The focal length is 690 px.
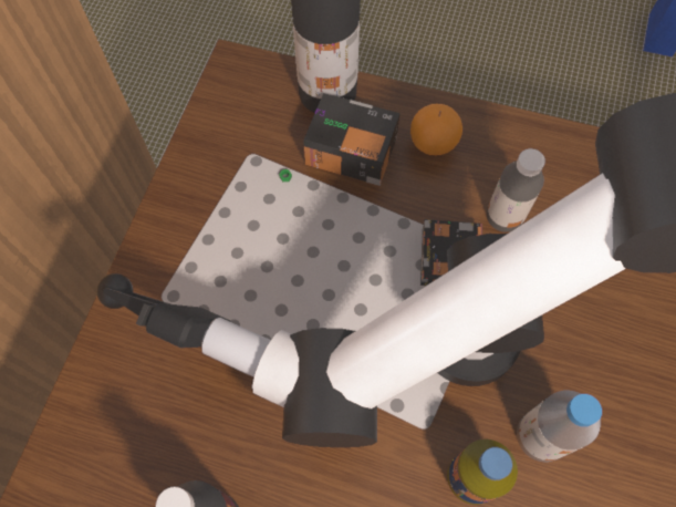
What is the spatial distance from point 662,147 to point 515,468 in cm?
38.3

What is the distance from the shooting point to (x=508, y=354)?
2.773 ft

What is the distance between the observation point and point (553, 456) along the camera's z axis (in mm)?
789

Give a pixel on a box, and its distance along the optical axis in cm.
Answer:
[351,138], 93.8 cm

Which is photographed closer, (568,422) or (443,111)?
(568,422)

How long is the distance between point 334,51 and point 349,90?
0.100 metres

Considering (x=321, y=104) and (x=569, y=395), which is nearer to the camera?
(x=569, y=395)

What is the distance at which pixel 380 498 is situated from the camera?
813 millimetres

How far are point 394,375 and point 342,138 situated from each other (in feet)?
1.349

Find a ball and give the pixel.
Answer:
(114,285)

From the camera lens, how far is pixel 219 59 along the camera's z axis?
3.529 feet

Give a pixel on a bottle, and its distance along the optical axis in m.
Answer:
(482, 472), 0.705 m

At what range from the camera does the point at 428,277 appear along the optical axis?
0.894m

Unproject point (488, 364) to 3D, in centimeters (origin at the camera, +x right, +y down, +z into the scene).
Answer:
(18.0, 13.3, 84.0)

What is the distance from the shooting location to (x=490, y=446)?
2.399 ft

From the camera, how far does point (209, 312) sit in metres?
0.773

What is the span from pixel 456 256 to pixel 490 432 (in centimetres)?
24.6

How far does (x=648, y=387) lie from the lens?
867 mm

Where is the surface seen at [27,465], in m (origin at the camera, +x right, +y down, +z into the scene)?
(-0.381, 0.259, 0.825)
